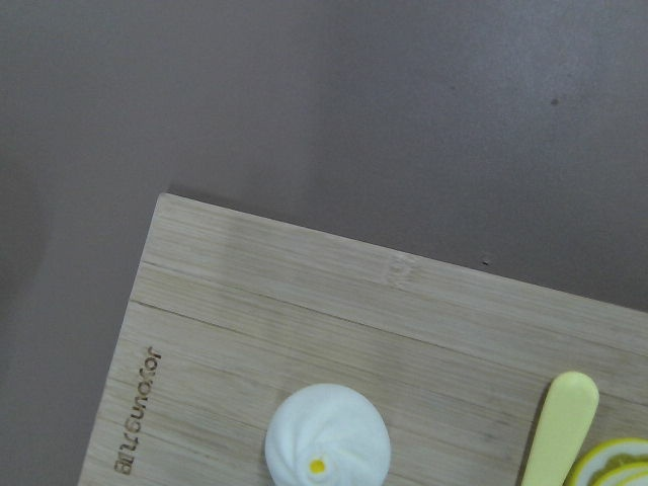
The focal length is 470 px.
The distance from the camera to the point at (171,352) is 0.263 m.
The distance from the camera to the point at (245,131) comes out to 0.281 m.
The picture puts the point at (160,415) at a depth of 0.261 m.
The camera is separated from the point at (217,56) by 0.288 m.
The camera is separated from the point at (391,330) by 0.245 m.
